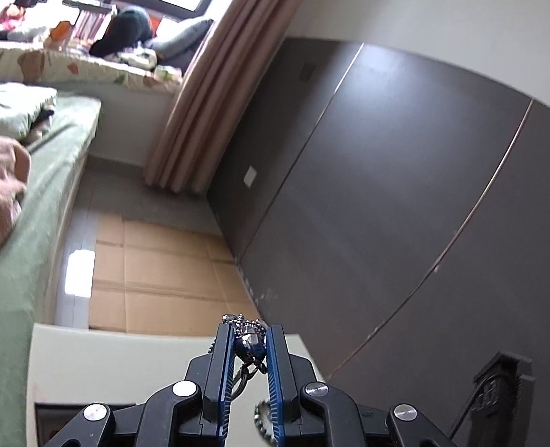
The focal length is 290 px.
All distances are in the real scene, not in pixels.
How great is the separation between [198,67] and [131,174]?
0.781 m

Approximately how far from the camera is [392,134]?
86.8 cm

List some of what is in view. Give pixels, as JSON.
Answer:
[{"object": "bunched silver chain necklace", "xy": [246, 330]}]

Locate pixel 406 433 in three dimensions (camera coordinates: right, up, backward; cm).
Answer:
(3.3, -4.8, -5.1)

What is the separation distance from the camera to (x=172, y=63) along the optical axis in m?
1.543

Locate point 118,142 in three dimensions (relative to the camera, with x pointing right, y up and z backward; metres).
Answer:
(-0.922, 0.510, -1.527)

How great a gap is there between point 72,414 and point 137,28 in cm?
210.3

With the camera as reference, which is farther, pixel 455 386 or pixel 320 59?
pixel 320 59

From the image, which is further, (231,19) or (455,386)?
(231,19)

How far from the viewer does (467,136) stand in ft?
2.147

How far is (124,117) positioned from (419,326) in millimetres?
1720

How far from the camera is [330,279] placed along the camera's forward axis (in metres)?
0.952

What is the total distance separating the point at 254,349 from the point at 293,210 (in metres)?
1.082

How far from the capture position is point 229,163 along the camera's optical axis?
1.772 metres

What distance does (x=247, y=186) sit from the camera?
153.3cm

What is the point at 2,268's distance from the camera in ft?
0.944

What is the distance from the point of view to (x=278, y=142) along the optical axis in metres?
1.389

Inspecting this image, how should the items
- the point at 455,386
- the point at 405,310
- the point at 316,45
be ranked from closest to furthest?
1. the point at 455,386
2. the point at 405,310
3. the point at 316,45
